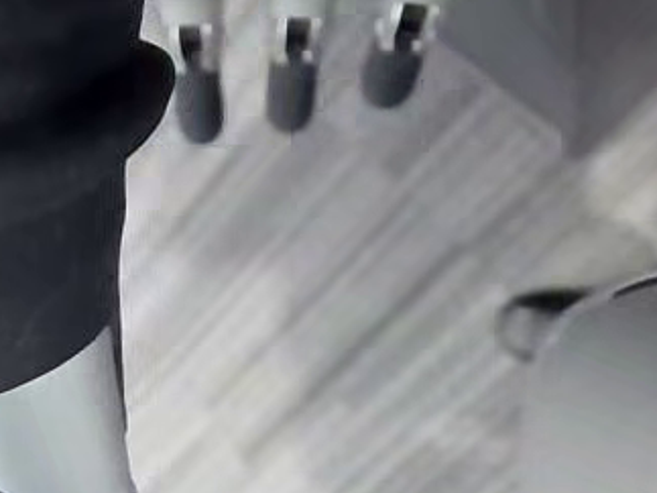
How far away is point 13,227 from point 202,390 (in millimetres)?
680

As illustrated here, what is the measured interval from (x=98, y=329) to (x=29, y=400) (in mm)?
11

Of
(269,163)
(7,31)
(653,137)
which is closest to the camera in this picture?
(7,31)

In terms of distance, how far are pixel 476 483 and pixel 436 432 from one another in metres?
0.057

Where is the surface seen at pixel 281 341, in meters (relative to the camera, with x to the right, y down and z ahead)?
(-0.052, 0.102, 0.676)

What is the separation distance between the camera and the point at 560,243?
1.912 ft

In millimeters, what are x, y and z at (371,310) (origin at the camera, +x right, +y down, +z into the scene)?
(43, 65, 644)

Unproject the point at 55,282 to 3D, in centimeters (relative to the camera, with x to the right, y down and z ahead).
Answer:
(-3.0, 0.4, 6.5)

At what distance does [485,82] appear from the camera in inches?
23.79

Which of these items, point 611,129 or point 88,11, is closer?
point 88,11

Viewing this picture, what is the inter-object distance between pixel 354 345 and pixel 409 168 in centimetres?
19.2

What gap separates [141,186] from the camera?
29.24 inches

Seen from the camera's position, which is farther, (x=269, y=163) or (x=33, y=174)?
(x=269, y=163)

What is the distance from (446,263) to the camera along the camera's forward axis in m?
0.615

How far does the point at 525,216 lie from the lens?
0.591m

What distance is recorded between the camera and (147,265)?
2.414 feet

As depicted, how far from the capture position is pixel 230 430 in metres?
0.697

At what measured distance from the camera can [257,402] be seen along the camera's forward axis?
0.686m

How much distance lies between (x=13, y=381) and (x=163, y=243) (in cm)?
68.0

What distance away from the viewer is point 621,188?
0.574 m

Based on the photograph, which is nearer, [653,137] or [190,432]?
[653,137]

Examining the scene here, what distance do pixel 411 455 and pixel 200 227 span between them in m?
0.335

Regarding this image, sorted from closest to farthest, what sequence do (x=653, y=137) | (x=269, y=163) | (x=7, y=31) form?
(x=7, y=31)
(x=653, y=137)
(x=269, y=163)
